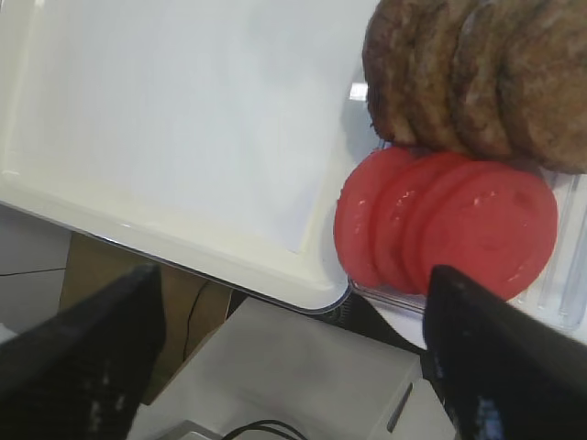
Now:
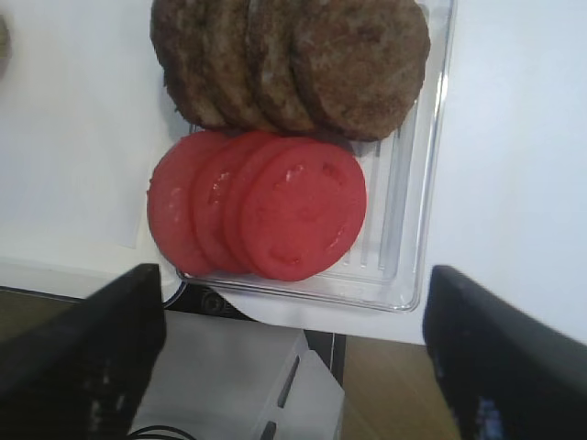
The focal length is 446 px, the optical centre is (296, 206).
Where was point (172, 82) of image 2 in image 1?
[375, 99]
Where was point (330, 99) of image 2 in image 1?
[538, 125]
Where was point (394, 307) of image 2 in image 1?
hidden
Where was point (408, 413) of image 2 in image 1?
out of view
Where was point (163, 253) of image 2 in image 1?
[341, 261]
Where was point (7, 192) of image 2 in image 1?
[198, 185]
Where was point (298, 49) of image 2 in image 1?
[511, 72]
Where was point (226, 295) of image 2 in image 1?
[382, 311]
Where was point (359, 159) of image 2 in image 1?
[554, 191]
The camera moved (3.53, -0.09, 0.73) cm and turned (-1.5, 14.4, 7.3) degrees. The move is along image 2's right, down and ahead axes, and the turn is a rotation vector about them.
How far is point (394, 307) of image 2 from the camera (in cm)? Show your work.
Same point in image 1: hidden, so can't triangulate
Depth ≈ 28.5 cm
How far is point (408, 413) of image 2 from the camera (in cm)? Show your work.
Same point in image 1: out of view, so can't triangulate
Depth ≈ 117.8 cm
